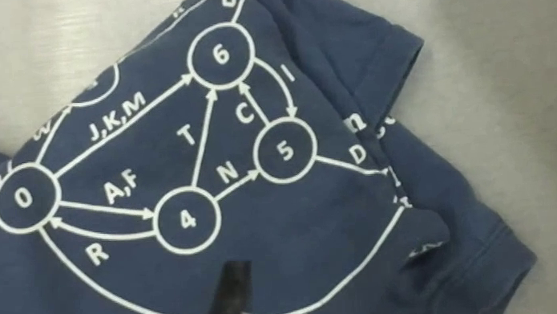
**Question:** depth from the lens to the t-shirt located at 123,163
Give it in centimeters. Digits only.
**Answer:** 23.8

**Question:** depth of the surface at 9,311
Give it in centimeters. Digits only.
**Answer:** 22.7

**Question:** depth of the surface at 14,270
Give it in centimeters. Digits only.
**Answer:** 23.0

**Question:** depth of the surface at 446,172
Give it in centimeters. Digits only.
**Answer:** 26.3

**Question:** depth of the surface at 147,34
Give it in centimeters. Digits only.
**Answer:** 29.4

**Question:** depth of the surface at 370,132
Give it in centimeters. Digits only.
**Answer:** 26.0

